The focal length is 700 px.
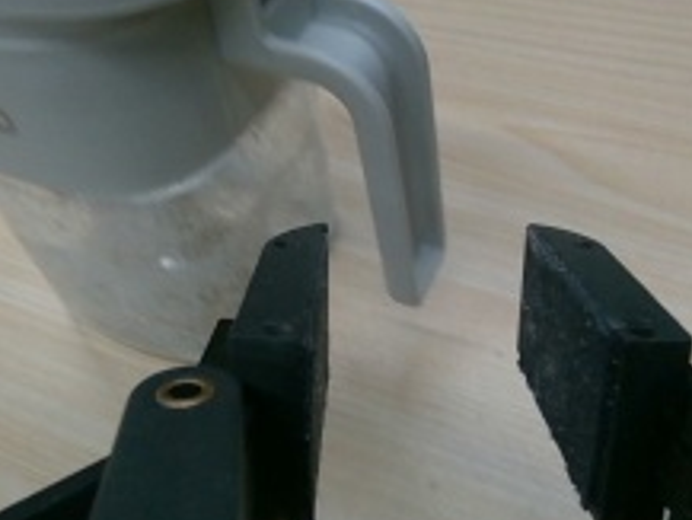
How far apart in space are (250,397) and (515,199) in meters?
0.158

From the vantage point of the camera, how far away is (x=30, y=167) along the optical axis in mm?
136

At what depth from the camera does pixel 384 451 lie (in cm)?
16.9

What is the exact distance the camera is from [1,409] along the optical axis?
187 millimetres

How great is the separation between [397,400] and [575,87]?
0.139m

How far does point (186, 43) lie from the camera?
0.390 feet

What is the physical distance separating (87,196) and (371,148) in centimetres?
5.8

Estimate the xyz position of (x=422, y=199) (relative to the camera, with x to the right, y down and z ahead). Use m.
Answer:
(0.017, -0.013, 0.152)

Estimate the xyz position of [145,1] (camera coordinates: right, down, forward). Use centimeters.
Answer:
(-3.0, -3.8, 10.2)

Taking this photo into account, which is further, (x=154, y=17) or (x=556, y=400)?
(x=154, y=17)

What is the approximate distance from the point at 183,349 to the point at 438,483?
0.076 metres

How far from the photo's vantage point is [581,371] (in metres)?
0.079

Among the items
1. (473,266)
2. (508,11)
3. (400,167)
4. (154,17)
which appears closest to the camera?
(154,17)

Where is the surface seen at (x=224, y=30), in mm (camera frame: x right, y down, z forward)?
(-21, -40, 121)

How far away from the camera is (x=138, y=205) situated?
142 mm

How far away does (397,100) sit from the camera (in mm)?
134

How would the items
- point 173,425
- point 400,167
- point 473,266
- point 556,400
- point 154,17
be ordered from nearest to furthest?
1. point 173,425
2. point 556,400
3. point 154,17
4. point 400,167
5. point 473,266

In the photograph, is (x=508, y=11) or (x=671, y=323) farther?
(x=508, y=11)

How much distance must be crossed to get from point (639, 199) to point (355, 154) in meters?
0.092

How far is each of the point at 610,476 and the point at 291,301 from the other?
41mm

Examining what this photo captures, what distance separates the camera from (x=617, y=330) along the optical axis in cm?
7.3

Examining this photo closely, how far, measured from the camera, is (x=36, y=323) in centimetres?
20.4
